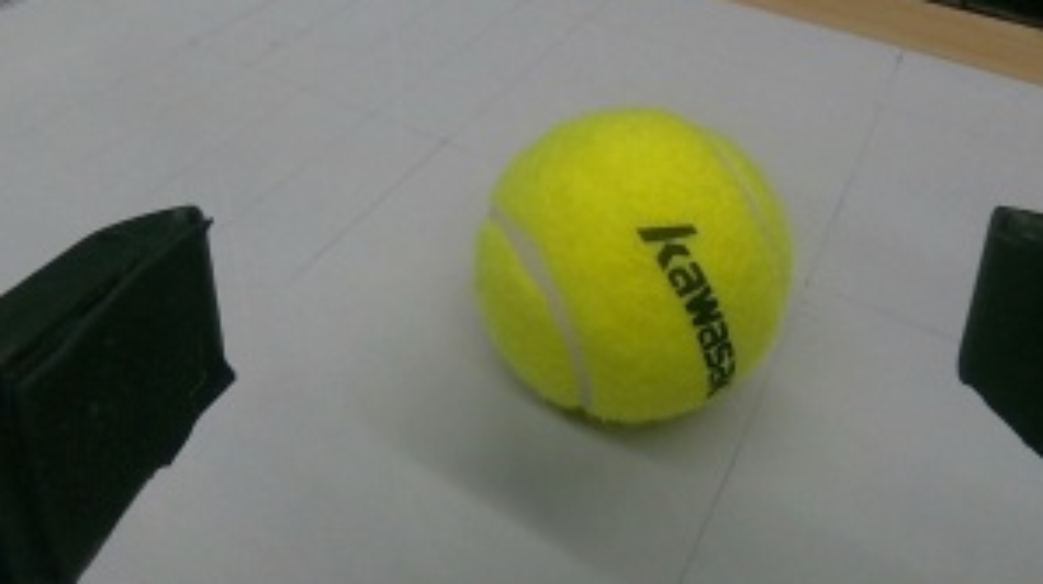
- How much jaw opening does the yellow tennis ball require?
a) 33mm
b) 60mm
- b
